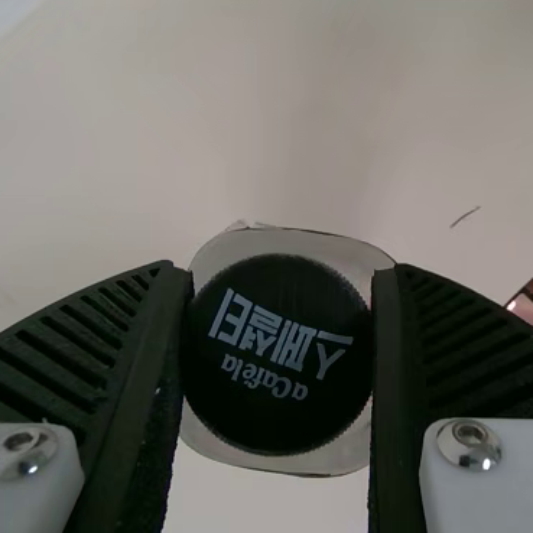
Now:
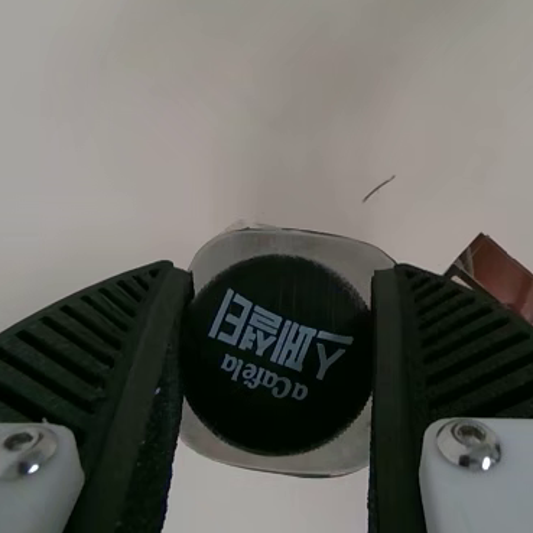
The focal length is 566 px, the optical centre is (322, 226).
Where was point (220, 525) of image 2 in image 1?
[316, 487]
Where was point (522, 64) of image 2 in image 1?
out of view
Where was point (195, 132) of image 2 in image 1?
[309, 157]
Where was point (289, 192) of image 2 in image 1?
[387, 214]
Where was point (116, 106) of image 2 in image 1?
[243, 131]
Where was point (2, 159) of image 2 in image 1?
[148, 171]
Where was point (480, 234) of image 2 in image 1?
out of view
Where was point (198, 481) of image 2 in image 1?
hidden
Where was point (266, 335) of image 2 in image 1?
moved
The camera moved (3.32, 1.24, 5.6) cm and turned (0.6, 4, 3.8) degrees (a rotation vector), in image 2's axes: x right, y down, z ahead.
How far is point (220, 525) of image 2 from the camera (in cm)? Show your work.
Match in image 1: (316, 487)
Lens distortion: small
Without the rotation = (316, 487) rotated by (-0.6, -4, -3.8) degrees = (294, 496)
Parallax in x = 294 - 220 = 74 px
Pixels from centre = 294 - 322 = -28 px
Depth = (focal length * move right - pixels from centre * move ahead) / parallax = (566 * 3.32 - (-28) * 5.6) / 74 = (1879.12 - (-156.8)) / 74 = 2035.92 / 74 = 27.5 cm
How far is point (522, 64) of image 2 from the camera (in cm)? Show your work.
Match in image 1: out of view, so can't triangulate
Estimated depth: about 32.2 cm
